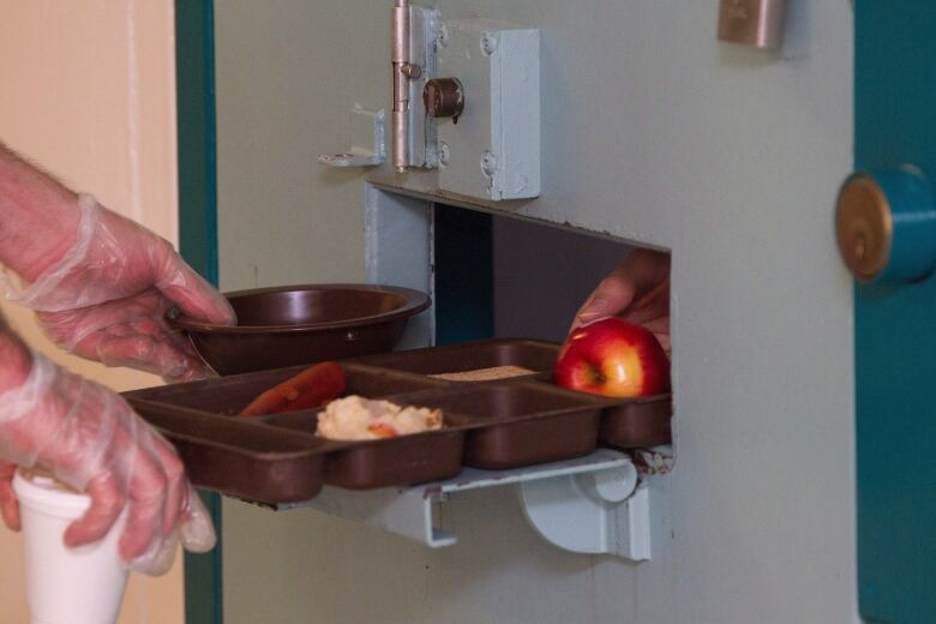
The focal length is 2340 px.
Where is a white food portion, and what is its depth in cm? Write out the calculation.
Pixel: (370, 414)
Endpoints: (318, 420), (441, 418)
Size in pixels = √((441 − 318)² + (420 − 418)²) = 123 px
True size ≈ 7.1 cm
Distance = focal length × true size ÷ size in pixels = 2340 × 7.1 ÷ 123 = 135.1 cm
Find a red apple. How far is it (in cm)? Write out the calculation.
Pixel: (613, 360)
Endpoints: (559, 355), (669, 366)
Size in pixels = √((669 − 559)² + (366 − 355)²) = 111 px
True size ≈ 6.7 cm
Distance = focal length × true size ÷ size in pixels = 2340 × 6.7 ÷ 111 = 141.2 cm
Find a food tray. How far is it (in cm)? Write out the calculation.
Pixel: (403, 460)
Endpoints: (144, 417), (667, 407)
Size in pixels = √((667 − 144)² + (417 − 407)²) = 523 px
True size ≈ 30.6 cm
Distance = focal length × true size ÷ size in pixels = 2340 × 30.6 ÷ 523 = 136.9 cm
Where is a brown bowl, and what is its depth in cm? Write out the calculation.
Pixel: (304, 325)
Endpoints: (191, 340), (429, 304)
Size in pixels = √((429 − 191)² + (340 − 304)²) = 241 px
True size ≈ 16.2 cm
Distance = focal length × true size ÷ size in pixels = 2340 × 16.2 ÷ 241 = 157.3 cm
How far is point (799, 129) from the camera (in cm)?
128.4
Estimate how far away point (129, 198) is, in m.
2.186
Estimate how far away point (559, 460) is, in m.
1.375
